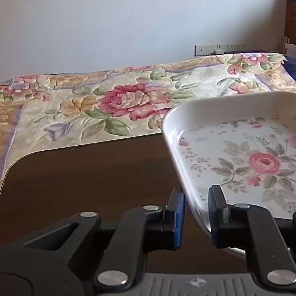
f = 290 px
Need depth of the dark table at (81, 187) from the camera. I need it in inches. 13.0 in
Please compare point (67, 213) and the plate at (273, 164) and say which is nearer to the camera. The plate at (273, 164)
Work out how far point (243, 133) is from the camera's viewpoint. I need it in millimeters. 220 mm
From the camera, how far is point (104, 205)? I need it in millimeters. 307 mm
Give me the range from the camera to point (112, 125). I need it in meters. 0.936 m
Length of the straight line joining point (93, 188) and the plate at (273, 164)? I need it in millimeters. 208 mm
